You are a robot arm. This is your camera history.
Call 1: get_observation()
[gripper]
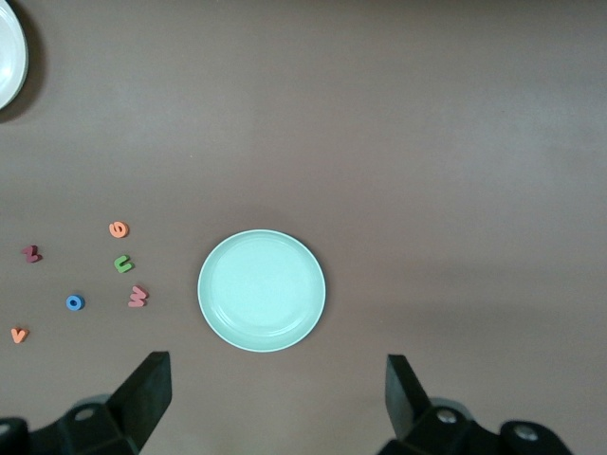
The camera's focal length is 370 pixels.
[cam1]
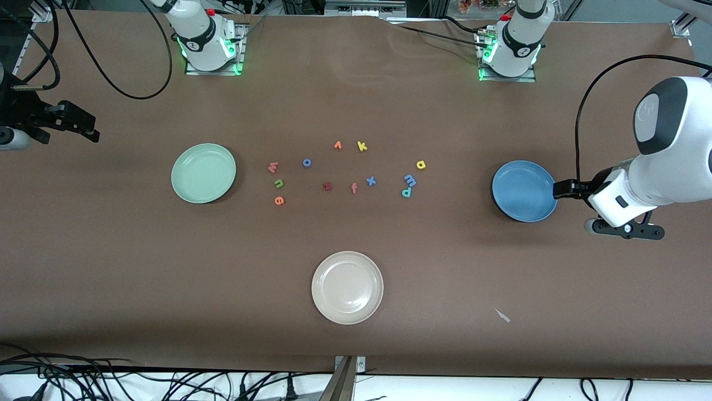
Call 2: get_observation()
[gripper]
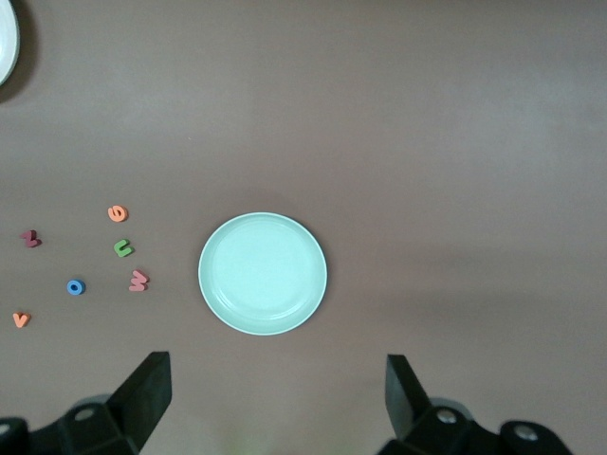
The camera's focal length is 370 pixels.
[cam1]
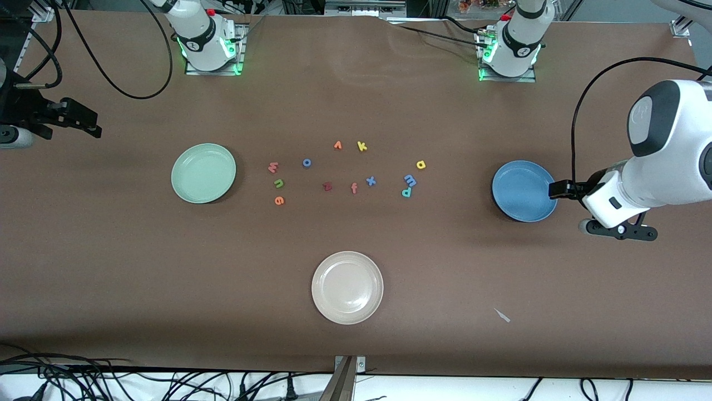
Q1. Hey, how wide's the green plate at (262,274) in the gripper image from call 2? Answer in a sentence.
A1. From the image, the width of the green plate at (262,274) in the gripper image from call 2 is estimated at 20.0cm.

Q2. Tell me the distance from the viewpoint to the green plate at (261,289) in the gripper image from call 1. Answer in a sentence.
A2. The green plate at (261,289) in the gripper image from call 1 appears at a camera distance of 59.0cm.

